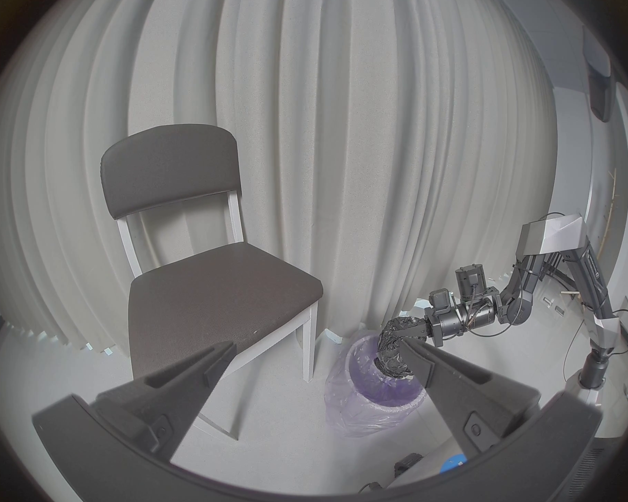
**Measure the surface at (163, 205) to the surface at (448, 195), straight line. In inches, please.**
38

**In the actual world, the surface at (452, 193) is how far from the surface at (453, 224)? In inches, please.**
7

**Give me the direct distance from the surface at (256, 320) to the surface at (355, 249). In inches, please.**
16

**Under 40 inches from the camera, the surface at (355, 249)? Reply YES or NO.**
YES

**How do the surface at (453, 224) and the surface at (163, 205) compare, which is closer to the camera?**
surface at (163, 205)

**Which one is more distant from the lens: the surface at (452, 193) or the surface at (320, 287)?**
surface at (452, 193)

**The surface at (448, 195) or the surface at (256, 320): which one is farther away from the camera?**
surface at (448, 195)

